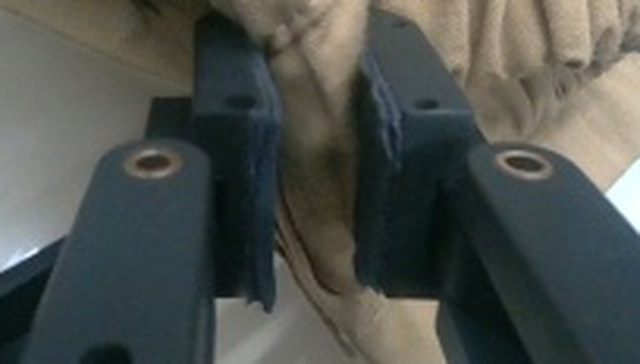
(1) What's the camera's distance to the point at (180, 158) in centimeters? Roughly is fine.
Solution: About 8cm
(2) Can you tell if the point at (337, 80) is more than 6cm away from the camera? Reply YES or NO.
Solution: YES
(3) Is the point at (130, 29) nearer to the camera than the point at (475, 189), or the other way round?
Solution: The point at (475, 189)
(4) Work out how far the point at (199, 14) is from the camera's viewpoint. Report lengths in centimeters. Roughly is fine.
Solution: About 12cm
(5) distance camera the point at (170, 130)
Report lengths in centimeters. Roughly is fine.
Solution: About 9cm
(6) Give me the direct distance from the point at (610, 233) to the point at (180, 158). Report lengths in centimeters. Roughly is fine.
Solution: About 5cm
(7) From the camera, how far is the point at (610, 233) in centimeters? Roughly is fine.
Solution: About 7cm
